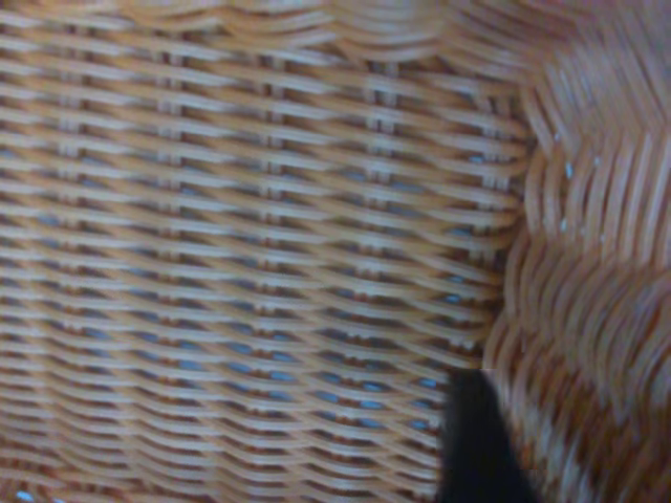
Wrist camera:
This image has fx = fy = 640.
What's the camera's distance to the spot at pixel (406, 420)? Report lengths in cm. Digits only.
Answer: 16.5
